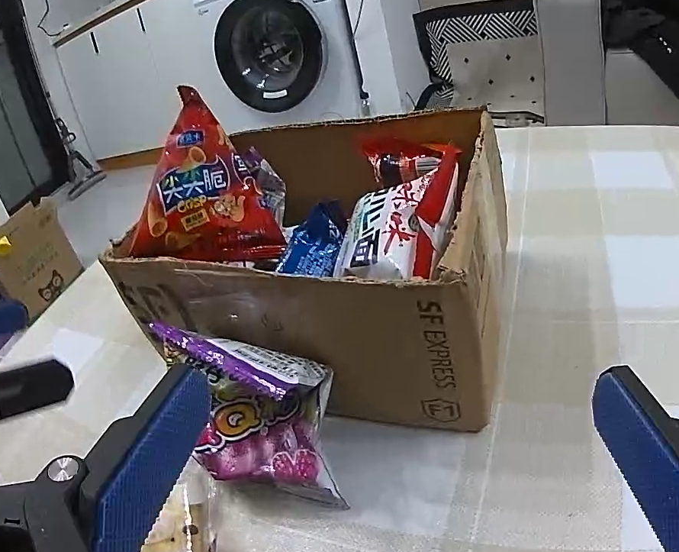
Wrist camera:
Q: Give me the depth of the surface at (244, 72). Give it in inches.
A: About 75.6 in
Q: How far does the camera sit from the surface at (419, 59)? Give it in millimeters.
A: About 2079 mm
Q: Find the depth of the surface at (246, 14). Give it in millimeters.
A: About 1753 mm
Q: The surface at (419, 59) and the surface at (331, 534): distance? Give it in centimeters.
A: About 224.2 cm
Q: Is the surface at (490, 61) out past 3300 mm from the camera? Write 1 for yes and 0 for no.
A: 0
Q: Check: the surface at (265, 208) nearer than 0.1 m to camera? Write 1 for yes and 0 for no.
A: 0
